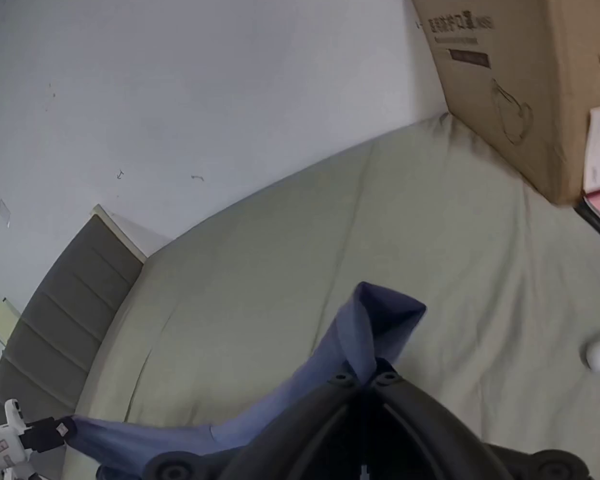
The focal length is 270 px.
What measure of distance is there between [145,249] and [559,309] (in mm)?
1554

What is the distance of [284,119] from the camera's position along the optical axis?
0.87 m

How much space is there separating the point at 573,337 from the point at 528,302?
73mm

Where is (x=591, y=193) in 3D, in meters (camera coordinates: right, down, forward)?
(0.449, -0.082, 0.254)

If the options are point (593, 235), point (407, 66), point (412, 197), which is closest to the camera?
point (593, 235)

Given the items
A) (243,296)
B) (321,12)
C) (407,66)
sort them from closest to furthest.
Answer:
(243,296) → (321,12) → (407,66)

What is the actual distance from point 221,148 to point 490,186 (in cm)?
86.7

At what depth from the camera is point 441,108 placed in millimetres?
761

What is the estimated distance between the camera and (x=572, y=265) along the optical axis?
22.3 cm

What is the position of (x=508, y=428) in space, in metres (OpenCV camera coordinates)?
(0.185, 0.181, 0.162)

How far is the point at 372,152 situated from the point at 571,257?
2.042ft

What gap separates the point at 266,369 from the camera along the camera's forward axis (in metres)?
0.38

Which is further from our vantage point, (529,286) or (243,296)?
(243,296)

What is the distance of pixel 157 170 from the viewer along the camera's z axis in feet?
3.37

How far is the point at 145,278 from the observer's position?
3.550ft

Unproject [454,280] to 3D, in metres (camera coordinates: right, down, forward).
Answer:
(0.203, 0.054, 0.319)

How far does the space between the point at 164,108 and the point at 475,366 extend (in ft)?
3.69

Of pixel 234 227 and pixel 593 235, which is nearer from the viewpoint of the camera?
pixel 593 235

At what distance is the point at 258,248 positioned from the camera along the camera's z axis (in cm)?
67.5

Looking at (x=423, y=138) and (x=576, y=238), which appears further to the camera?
(x=423, y=138)

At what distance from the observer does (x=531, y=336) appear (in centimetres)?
20.8

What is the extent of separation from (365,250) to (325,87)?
0.60 metres

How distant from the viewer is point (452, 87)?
1.966 ft
